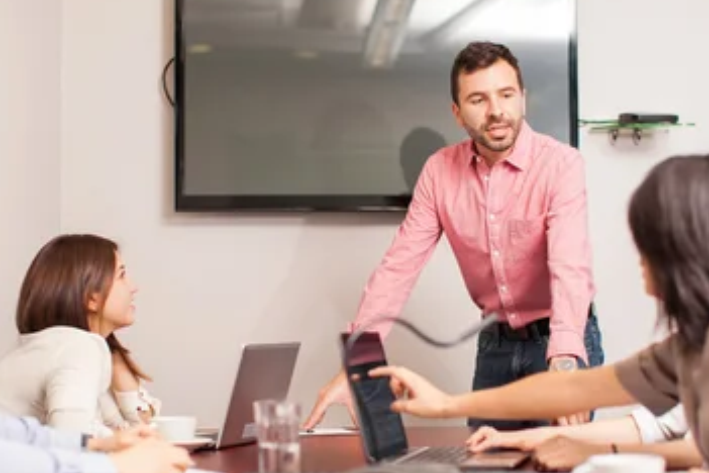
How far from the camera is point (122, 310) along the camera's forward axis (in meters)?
2.99

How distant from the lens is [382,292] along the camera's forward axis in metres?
3.66

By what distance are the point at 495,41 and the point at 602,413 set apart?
1.23 meters

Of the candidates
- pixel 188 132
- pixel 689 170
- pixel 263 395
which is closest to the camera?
pixel 689 170

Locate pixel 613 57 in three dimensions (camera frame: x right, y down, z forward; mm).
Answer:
(827, -571, 4362)

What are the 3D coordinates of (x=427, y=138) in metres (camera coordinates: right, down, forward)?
(0.23, -0.31, 4.27)

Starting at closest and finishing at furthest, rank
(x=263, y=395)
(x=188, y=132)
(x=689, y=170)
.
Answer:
(x=689, y=170) → (x=263, y=395) → (x=188, y=132)

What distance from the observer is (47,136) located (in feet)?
13.9

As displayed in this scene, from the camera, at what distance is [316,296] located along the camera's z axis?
14.1 ft

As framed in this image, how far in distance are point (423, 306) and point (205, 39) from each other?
1.08 meters

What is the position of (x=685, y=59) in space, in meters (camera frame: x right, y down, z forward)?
(1.06, -0.57, 4.37)

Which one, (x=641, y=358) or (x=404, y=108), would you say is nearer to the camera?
(x=641, y=358)

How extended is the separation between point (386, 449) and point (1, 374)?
0.80m

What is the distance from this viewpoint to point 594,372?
231 centimetres

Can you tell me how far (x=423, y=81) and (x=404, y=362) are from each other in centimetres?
89

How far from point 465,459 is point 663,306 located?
446mm

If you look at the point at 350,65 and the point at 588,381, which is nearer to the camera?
the point at 588,381

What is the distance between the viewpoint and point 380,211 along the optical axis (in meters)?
4.27

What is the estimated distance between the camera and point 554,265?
338cm

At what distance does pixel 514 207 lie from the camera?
11.9 feet

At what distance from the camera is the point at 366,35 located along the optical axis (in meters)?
4.29

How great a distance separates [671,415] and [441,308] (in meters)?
1.74

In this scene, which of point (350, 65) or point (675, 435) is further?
point (350, 65)
